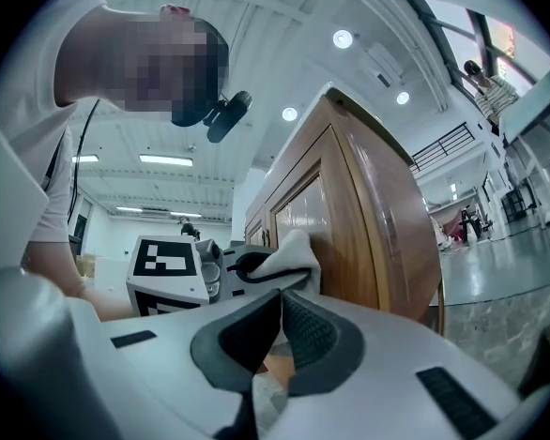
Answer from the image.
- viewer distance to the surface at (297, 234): 187 millimeters
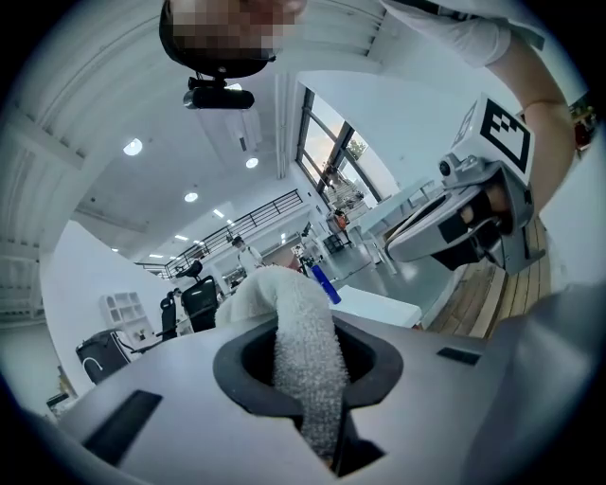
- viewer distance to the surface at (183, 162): 4019 millimeters
